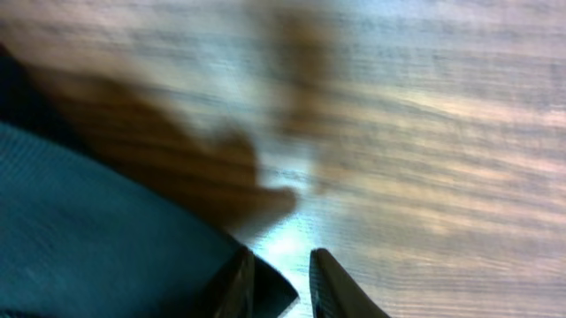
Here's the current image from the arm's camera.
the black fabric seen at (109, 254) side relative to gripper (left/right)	left
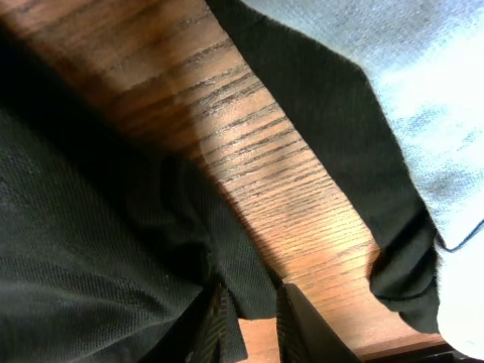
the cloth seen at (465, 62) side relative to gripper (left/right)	right
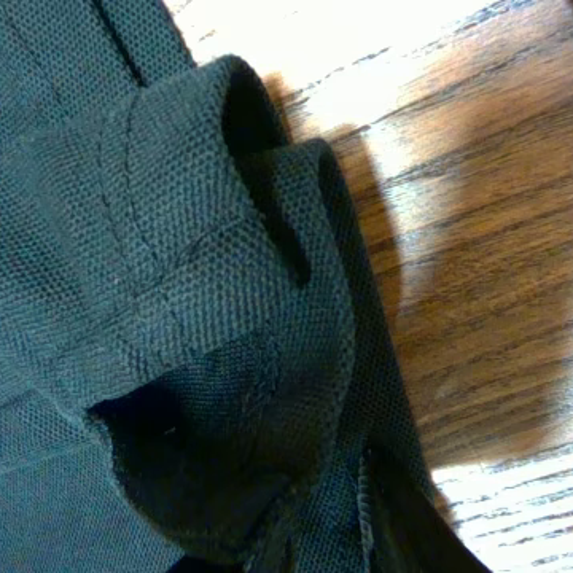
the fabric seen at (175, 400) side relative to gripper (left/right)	left
